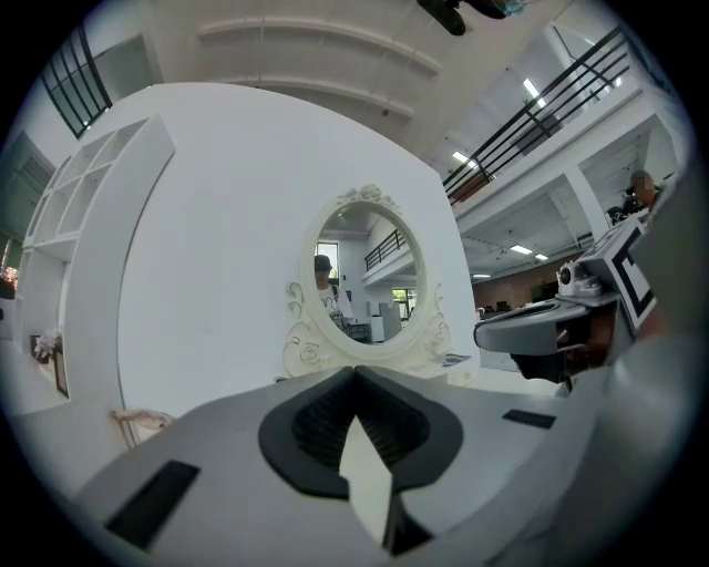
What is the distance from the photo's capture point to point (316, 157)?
0.698m

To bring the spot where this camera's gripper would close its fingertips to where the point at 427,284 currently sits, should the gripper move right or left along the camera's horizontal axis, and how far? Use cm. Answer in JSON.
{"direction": "right", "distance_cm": 29.8}

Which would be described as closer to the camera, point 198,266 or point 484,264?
point 198,266

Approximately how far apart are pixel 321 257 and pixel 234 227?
0.345 m

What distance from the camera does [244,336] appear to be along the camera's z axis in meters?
0.455

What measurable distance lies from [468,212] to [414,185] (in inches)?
100.35

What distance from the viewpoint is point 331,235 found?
61.2 centimetres

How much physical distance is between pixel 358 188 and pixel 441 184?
0.757m

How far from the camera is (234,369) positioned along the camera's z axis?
1.379 ft

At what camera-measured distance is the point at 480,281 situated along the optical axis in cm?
578.7

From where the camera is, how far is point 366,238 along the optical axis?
0.671 meters

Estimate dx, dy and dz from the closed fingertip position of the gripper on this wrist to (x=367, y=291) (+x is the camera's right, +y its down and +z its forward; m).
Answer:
(0.045, -0.011, 0.498)

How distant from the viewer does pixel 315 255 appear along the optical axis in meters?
0.544

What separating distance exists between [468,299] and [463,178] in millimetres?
3533

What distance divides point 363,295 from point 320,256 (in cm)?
20.7

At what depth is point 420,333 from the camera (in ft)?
1.950

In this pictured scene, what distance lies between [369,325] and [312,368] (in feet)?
0.774

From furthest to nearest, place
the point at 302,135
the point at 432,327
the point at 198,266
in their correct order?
1. the point at 302,135
2. the point at 432,327
3. the point at 198,266

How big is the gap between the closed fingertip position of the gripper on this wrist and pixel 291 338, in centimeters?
42.4

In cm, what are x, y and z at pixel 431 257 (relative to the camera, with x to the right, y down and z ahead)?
(35.1, -10.2, 70.0)

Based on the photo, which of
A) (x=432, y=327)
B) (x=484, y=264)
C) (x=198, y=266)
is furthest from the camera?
(x=484, y=264)

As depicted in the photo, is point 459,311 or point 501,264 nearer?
point 459,311

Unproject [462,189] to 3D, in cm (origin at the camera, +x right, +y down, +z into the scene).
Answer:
(227.7, -188.4, 285.5)

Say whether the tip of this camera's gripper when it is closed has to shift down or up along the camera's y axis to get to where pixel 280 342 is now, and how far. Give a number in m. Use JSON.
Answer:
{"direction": "down", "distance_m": 0.144}

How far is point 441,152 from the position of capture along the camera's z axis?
4.010 m

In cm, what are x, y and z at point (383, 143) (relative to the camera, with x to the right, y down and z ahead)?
(20.4, -90.2, 90.6)

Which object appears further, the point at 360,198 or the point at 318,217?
the point at 360,198
